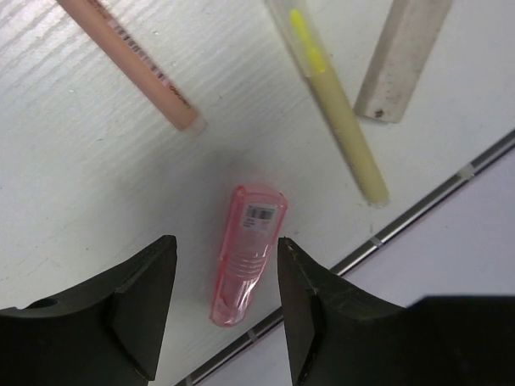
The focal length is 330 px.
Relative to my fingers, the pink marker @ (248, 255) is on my right.
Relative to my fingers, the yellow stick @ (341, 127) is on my right.
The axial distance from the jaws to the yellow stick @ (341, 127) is 5 cm.
